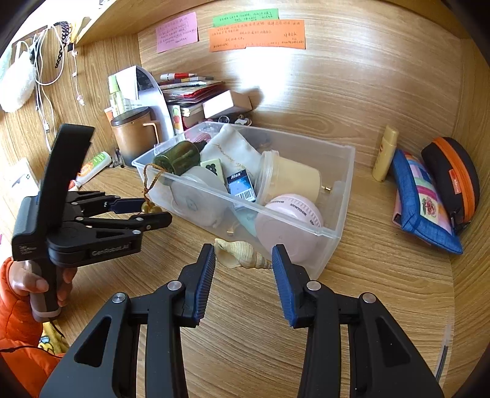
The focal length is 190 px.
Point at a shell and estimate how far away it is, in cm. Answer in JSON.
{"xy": [232, 254], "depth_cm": 11.9}
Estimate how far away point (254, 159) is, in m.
0.245
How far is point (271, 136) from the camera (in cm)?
26.6
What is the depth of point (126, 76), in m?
0.257
